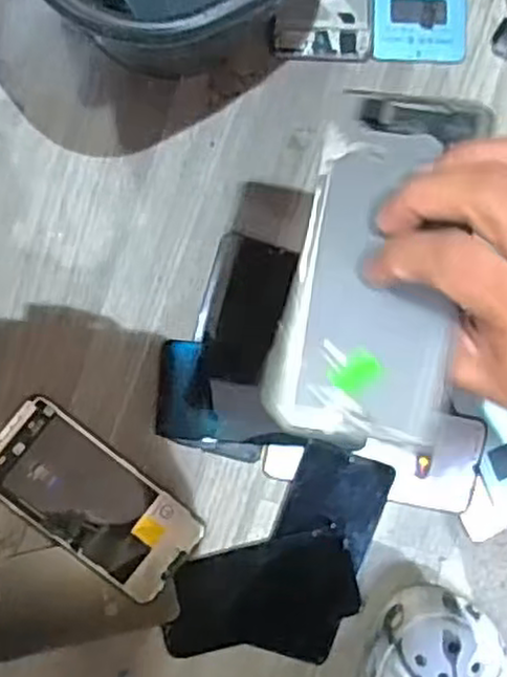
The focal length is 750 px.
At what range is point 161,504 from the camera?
0.52 metres

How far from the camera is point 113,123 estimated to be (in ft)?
1.73

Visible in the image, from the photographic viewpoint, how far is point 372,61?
1.817 feet

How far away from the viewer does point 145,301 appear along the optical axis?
52.9cm

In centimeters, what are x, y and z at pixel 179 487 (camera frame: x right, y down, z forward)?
(-5.3, 10.8, 53.0)

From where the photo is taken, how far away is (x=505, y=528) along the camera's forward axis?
1.846 feet

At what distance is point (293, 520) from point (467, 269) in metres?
0.30

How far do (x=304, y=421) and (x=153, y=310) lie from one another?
240 millimetres

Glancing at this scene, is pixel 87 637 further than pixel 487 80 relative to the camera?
No

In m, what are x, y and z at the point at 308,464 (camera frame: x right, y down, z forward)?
(0.040, 0.092, 0.537)

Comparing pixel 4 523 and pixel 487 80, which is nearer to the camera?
pixel 4 523

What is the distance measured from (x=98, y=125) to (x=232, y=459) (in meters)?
0.25

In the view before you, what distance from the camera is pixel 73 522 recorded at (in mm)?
514

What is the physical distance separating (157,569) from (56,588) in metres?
0.07

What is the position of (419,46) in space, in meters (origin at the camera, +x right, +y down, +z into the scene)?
(0.121, -0.211, 0.560)

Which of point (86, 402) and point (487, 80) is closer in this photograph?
point (86, 402)

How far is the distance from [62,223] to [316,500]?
26.6 centimetres

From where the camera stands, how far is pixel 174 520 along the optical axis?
520 millimetres

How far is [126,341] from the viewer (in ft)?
1.72

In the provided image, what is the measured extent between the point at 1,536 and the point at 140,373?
14.8cm

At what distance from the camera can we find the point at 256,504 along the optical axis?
0.54 m
